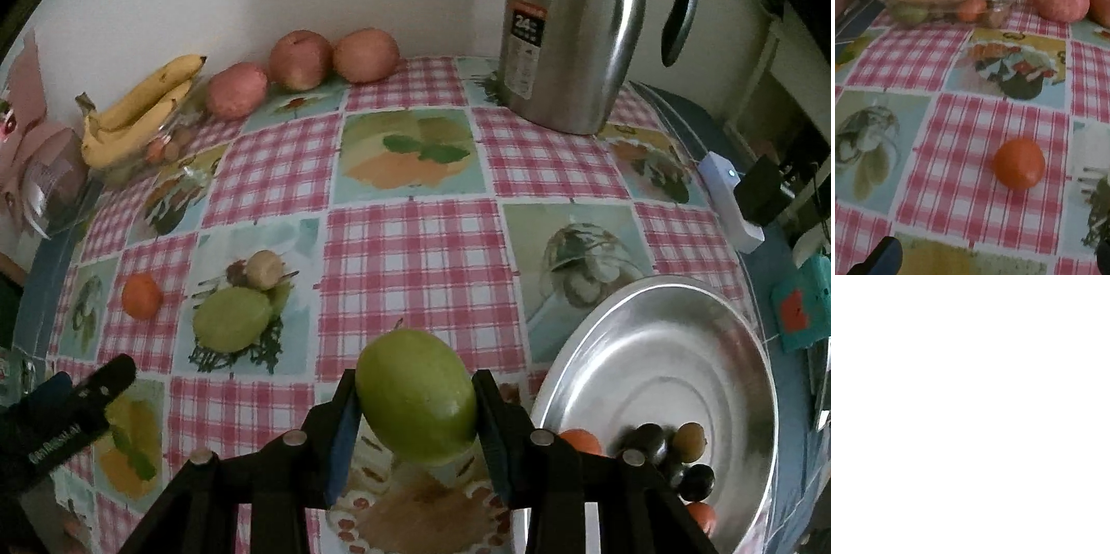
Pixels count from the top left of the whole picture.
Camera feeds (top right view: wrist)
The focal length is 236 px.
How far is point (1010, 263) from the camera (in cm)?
15.4
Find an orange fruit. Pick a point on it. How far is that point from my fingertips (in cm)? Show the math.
Where the fingertips would meet: at (997, 230), depth: about 13.1 cm
Orange fruit: at (1019, 163), depth: about 15.3 cm
Ahead = object depth - fingertip depth = 15.3 - 13.1 = 2.2 cm
Right of the fingertips: about 1.5 cm
Down from the fingertips: about -3.9 cm
Total distance = sqrt(ahead^2 + right^2 + down^2) = sqrt(2.2^2 + 1.5^2 + (-3.9)^2) = 4.7 cm
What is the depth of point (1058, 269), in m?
0.153
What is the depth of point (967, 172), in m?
0.180
